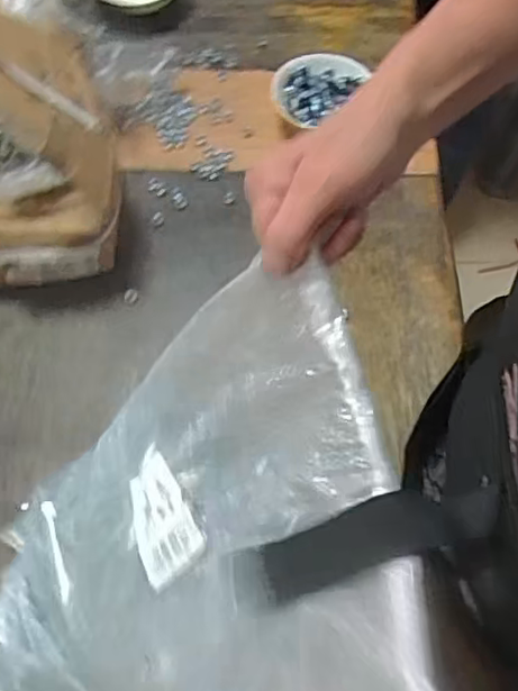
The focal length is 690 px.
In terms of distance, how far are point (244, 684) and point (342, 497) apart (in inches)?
3.90

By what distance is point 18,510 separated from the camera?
2.173 feet

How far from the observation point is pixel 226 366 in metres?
0.39

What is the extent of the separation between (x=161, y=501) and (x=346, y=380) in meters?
0.14

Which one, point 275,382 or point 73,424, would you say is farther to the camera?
point 73,424

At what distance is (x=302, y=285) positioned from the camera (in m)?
0.35

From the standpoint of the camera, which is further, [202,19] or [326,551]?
[202,19]

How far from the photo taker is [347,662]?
1.017ft

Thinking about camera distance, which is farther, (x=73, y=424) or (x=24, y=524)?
(x=73, y=424)

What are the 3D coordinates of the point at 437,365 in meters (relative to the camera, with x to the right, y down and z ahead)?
(0.192, 0.020, 0.727)

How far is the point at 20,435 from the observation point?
71.1 centimetres

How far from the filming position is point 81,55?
29.01 inches

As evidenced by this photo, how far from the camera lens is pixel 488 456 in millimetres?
444

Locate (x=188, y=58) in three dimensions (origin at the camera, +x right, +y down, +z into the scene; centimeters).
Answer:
(-9.0, -37.2, 86.9)

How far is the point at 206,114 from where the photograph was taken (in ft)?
2.77

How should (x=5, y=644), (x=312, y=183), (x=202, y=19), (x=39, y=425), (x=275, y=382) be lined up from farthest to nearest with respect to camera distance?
(x=202, y=19) → (x=39, y=425) → (x=5, y=644) → (x=275, y=382) → (x=312, y=183)

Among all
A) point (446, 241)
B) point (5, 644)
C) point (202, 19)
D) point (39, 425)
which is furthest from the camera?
point (202, 19)

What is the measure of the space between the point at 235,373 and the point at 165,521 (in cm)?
9.9

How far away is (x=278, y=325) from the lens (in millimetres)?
370

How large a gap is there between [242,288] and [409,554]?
0.16 m

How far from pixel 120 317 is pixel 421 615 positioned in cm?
51.9

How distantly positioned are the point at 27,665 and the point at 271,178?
1.505ft

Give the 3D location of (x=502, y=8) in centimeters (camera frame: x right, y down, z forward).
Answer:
(13.3, -18.3, 35.2)
